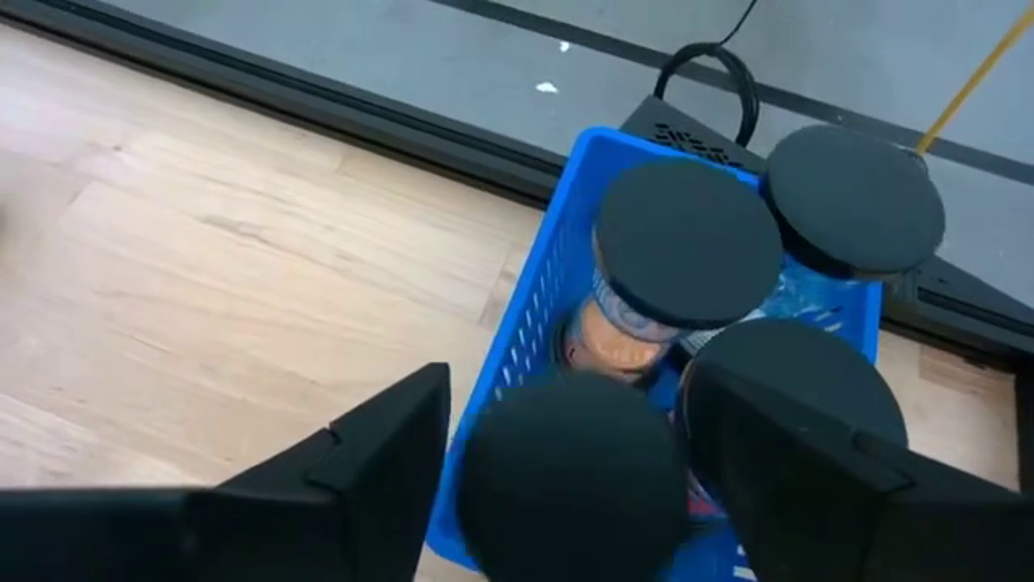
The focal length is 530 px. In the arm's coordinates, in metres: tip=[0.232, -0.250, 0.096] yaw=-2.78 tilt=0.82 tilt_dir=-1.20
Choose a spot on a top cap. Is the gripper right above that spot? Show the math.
Top cap: at (687, 231)
Where the gripper would land: (547, 460)
Error right in the image ≈ 0.028 m
Error up in the image ≈ 0.034 m
Image right, in the arm's axes = (cos(yaw), sin(yaw)) = (cos(-2.78), sin(-2.78)) = (-0.935, -0.354)
Image up, in the arm's axes = (-sin(yaw), cos(yaw)) = (0.354, -0.935)
Move = error right * image right + error up * image up = 0.028 * (-0.935, -0.354) + 0.034 * (0.354, -0.935) = (-0.014, -0.042) m
Goal = tip + move = (0.232, -0.250) + (-0.014, -0.042) = (0.218, -0.292) m
Length of the move = sqrt((-0.014)^2 + (-0.042)^2) = 0.044 m
Lined up (within 0.02 m)? 0.044 >= 0.02, so no
